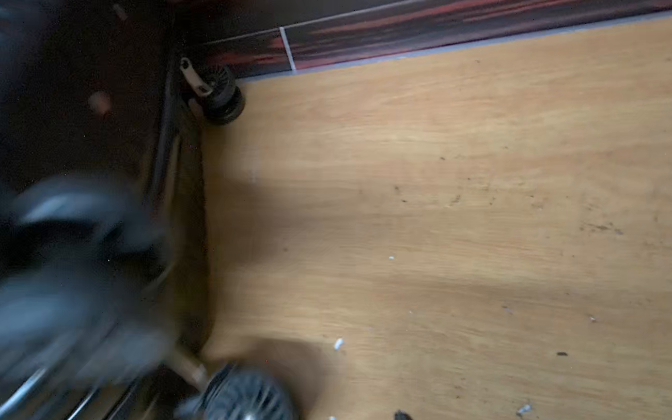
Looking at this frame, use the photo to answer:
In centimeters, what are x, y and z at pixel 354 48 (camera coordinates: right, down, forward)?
(1.7, -18.5, 45.8)

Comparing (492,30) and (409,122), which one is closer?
(409,122)

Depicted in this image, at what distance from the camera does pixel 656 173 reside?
0.29 metres

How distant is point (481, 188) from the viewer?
0.31 metres

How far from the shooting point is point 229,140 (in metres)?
0.40

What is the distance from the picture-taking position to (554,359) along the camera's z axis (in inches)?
8.89

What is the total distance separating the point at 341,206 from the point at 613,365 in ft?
0.65

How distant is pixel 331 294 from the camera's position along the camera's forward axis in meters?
0.27

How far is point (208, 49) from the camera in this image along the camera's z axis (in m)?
0.47

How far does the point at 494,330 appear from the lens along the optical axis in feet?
0.78

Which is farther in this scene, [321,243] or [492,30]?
[492,30]

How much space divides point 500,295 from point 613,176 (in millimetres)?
127

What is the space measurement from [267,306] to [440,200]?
162 millimetres

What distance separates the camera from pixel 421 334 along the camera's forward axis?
242 mm

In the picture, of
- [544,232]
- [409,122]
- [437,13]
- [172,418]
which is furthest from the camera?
[437,13]

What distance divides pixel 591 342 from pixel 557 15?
0.32 m

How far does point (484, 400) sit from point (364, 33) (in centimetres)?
37.9

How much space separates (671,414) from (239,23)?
493mm

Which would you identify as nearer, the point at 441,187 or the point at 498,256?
the point at 498,256

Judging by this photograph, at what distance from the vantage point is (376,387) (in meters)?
0.22

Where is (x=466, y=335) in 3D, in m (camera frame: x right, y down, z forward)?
(0.082, 0.077, 0.238)

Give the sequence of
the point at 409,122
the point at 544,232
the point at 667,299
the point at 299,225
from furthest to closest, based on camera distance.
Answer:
1. the point at 409,122
2. the point at 299,225
3. the point at 544,232
4. the point at 667,299

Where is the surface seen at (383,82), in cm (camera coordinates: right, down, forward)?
(4.7, -13.0, 41.2)
